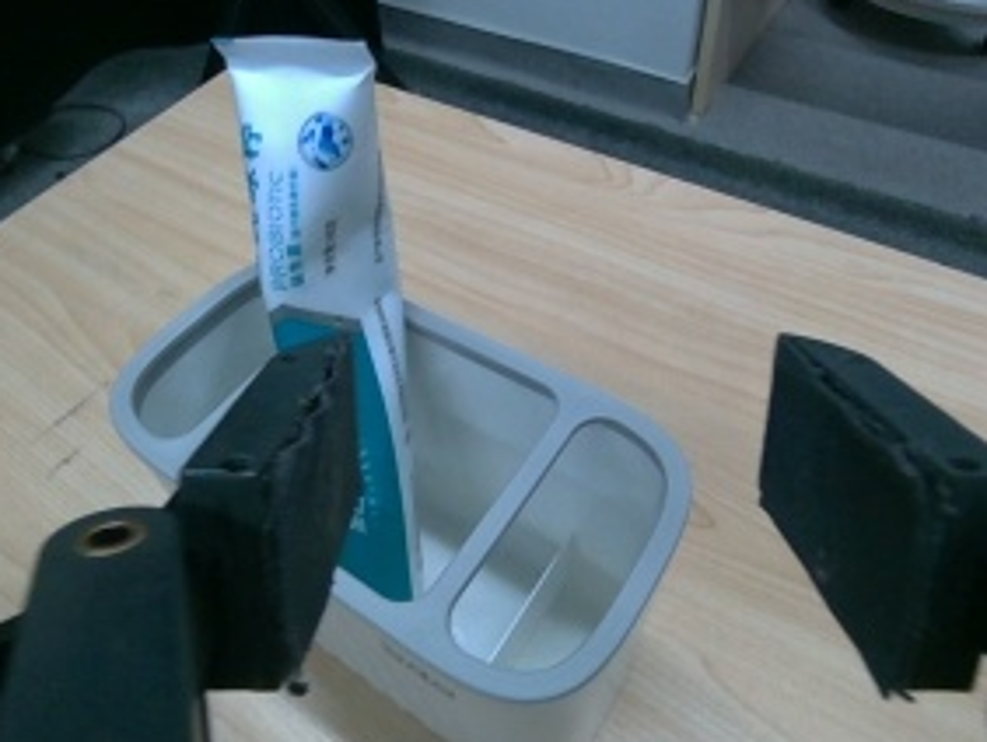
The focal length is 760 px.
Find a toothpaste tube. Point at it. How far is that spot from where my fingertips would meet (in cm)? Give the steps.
Where the fingertips would meet: at (559, 383), depth ≈ 11.2 cm
Toothpaste tube: at (302, 78), depth ≈ 17.0 cm
Forward = object depth - fingertip depth = 17.0 - 11.2 = 5.8 cm
Right of the fingertips ≈ -5.3 cm
Down from the fingertips ≈ -6.5 cm
Total distance = √(forward² + right² + down²) = √(5.8² + (-5.3)² + (-6.5)²) = 10.2 cm
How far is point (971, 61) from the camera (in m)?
1.537
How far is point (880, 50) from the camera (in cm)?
157.3
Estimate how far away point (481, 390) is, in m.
0.220
